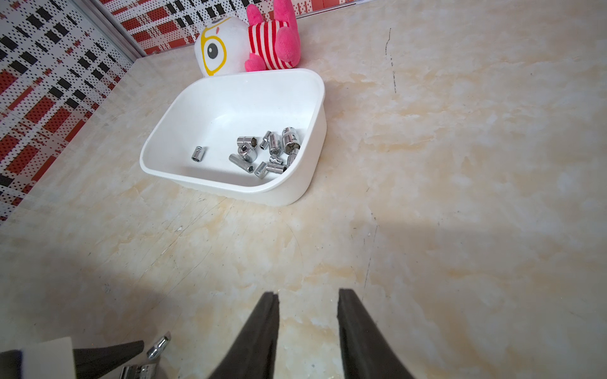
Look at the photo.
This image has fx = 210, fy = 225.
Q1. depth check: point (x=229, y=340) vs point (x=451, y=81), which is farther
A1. point (x=451, y=81)

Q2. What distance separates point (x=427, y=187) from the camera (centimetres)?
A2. 22.3 cm

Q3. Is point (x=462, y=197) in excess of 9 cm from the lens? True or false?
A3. true

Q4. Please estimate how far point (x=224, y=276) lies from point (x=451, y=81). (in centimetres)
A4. 36.2 cm

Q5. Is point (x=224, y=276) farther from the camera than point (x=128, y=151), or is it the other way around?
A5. point (x=128, y=151)

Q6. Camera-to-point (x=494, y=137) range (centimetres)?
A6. 22.6 cm

